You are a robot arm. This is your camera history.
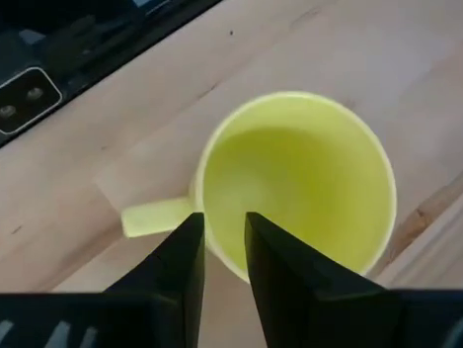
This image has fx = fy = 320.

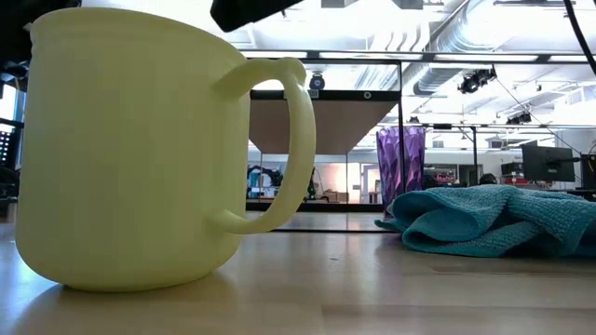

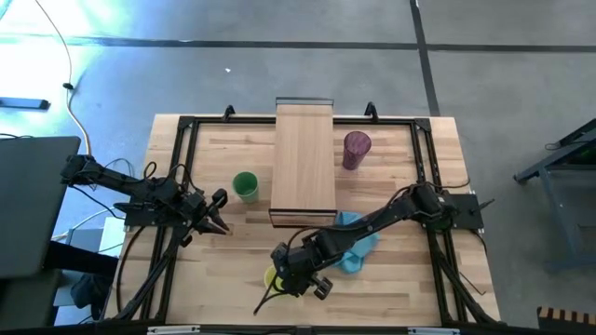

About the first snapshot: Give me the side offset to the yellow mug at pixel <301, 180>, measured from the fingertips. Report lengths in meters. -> Right: 0.048 m
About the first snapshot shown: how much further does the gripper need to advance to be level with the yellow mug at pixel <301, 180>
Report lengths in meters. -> 0.077 m
